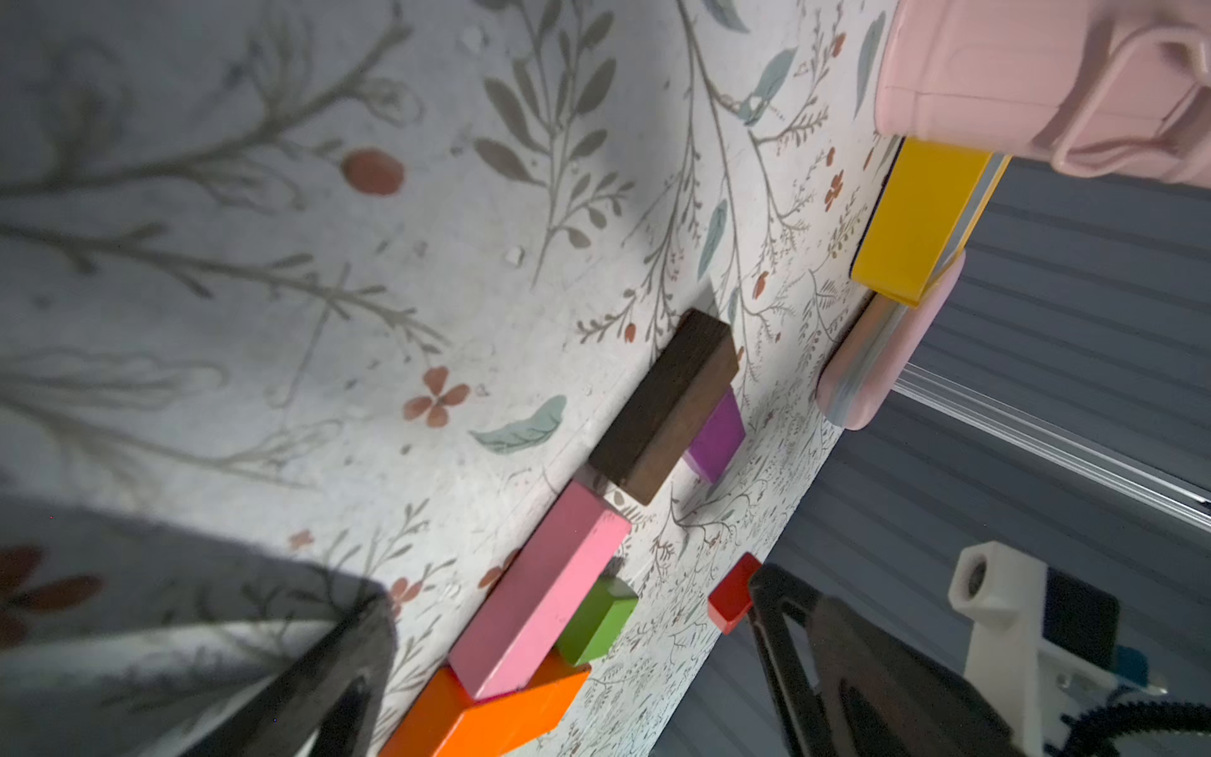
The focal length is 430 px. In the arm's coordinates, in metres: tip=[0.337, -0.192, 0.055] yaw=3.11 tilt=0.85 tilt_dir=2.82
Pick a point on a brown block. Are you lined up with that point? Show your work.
Brown block: pixel (658, 424)
Spot straight below the gripper: (502, 516)
Gap right in the picture ~ 0.049 m
Gap up in the picture ~ 0.007 m
Picture right, in the arm's axes = (cos(yaw), sin(yaw)) = (cos(3.11), sin(3.11)) = (-1.000, 0.032)
Picture up, in the arm's axes = (-sin(yaw), cos(yaw)) = (-0.032, -1.000)
Move = gap right * picture right + gap up * picture up = 0.049 * (-1.000, 0.032) + 0.007 * (-0.032, -1.000) = (-0.049, -0.005) m
New position = tip + move = (0.337, -0.192) + (-0.049, -0.005) = (0.288, -0.197) m
Distance to move = sqrt((-0.049)**2 + (-0.005)**2) = 0.049 m
Lined up (within 0.02 m)? 0.049 >= 0.02, so no
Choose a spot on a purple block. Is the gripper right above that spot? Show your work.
Purple block: pixel (716, 443)
Spot straight below the gripper: (502, 516)
Gap right in the picture ~ 0.092 m
Gap up in the picture ~ -0.034 m (as if seen from straight overhead; perspective puts the point's pixel above the landing spot)
Picture right, in the arm's axes = (cos(yaw), sin(yaw)) = (cos(3.11), sin(3.11)) = (-1.000, 0.032)
Picture up, in the arm's axes = (-sin(yaw), cos(yaw)) = (-0.032, -1.000)
Move = gap right * picture right + gap up * picture up = 0.092 * (-1.000, 0.032) + (-0.034) * (-0.032, -1.000) = (-0.091, 0.037) m
New position = tip + move = (0.337, -0.192) + (-0.091, 0.037) = (0.246, -0.155) m
Distance to move = sqrt((-0.091)**2 + 0.037**2) = 0.098 m
Lined up (within 0.02 m)? 0.098 >= 0.02, so no
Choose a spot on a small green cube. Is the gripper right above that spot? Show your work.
Small green cube: pixel (590, 634)
Spot straight below the gripper: (502, 516)
Gap right in the picture ~ 0.016 m
Gap up in the picture ~ -0.078 m
Picture right, in the arm's axes = (cos(yaw), sin(yaw)) = (cos(3.11), sin(3.11)) = (-1.000, 0.032)
Picture up, in the arm's axes = (-sin(yaw), cos(yaw)) = (-0.032, -1.000)
Move = gap right * picture right + gap up * picture up = 0.016 * (-1.000, 0.032) + (-0.078) * (-0.032, -1.000) = (-0.014, 0.079) m
New position = tip + move = (0.337, -0.192) + (-0.014, 0.079) = (0.323, -0.113) m
Distance to move = sqrt((-0.014)**2 + 0.079**2) = 0.080 m
Lined up (within 0.02 m)? 0.080 >= 0.02, so no
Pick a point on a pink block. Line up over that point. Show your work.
Pink block: pixel (498, 653)
Spot straight below the gripper: (502, 516)
Gap right in the picture ~ -0.016 m
Gap up in the picture ~ -0.032 m
Picture right, in the arm's axes = (cos(yaw), sin(yaw)) = (cos(3.11), sin(3.11)) = (-1.000, 0.032)
Picture up, in the arm's axes = (-sin(yaw), cos(yaw)) = (-0.032, -1.000)
Move = gap right * picture right + gap up * picture up = -0.016 * (-1.000, 0.032) + (-0.032) * (-0.032, -1.000) = (0.017, 0.031) m
New position = tip + move = (0.337, -0.192) + (0.017, 0.031) = (0.354, -0.161) m
Distance to move = sqrt(0.017**2 + 0.031**2) = 0.035 m
Lined up to begin with (within 0.02 m)? 0.035 >= 0.02, so no
